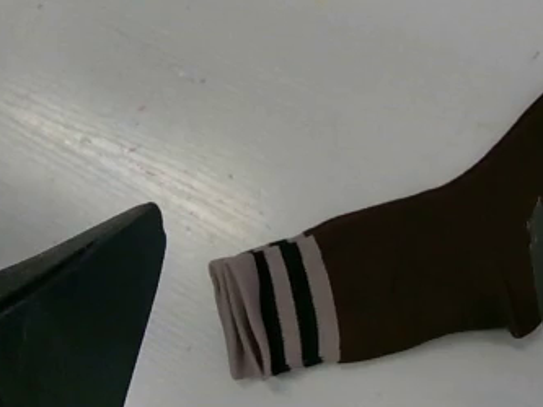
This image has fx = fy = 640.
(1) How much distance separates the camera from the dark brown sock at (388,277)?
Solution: Approx. 36.7 centimeters.
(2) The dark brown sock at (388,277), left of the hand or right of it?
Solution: Right.
